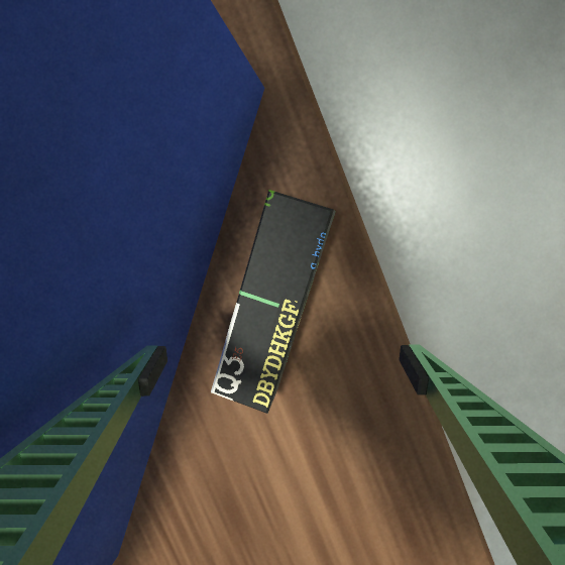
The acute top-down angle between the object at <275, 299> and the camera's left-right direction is 73 deg.
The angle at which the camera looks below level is 77 deg.
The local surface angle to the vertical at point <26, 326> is 0 deg.
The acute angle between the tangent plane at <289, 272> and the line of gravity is 90 deg.
